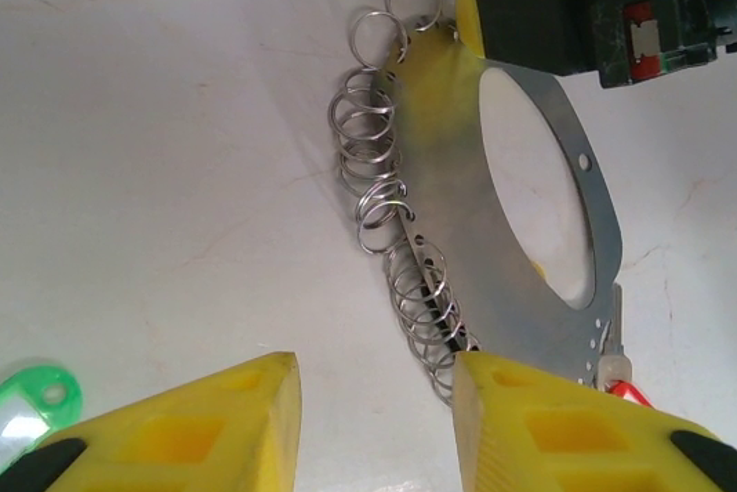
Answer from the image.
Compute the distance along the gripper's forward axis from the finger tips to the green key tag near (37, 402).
0.037m
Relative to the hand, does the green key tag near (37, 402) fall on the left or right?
left
